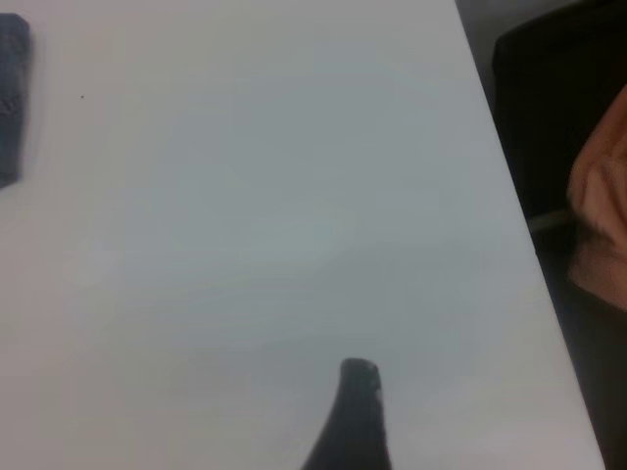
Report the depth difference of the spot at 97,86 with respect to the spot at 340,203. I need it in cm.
~9.1 centimeters
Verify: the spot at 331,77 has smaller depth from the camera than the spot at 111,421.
nope
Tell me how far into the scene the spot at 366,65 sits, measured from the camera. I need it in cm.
~59.2 centimeters
